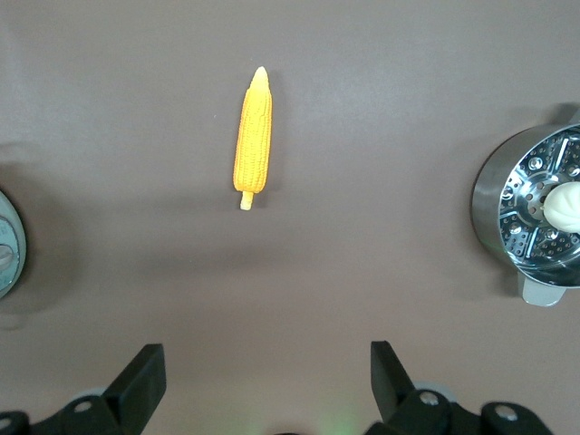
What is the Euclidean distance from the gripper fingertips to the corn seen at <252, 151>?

37.5cm.

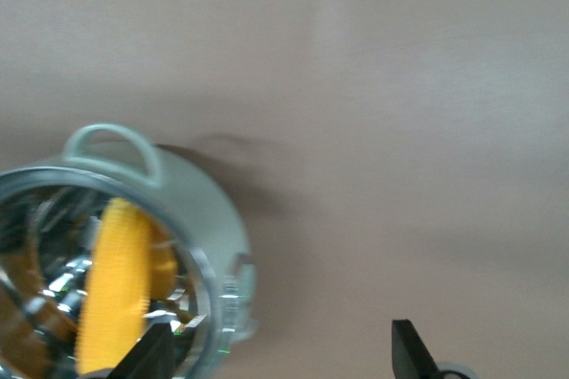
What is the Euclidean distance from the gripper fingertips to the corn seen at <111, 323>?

23.5cm.

